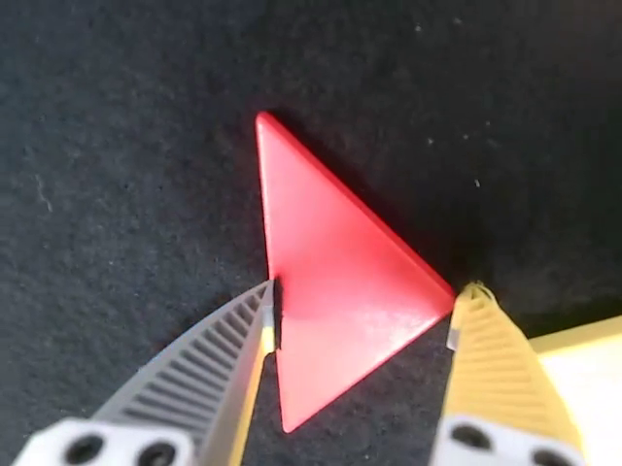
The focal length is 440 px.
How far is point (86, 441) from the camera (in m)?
0.07
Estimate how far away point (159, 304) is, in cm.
14.6
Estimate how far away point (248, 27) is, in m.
0.11
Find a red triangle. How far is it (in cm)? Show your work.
Location: (362, 295)
Edge pixels: (269, 273), (420, 259)
Span in the image = sqrt((420 - 269)**2 + (273 - 259)**2) = 152 px
Physical span ~ 4.3 cm
Distance = focal length * physical span / span in the image = 440 * 4.3 / 152 = 12.4 cm
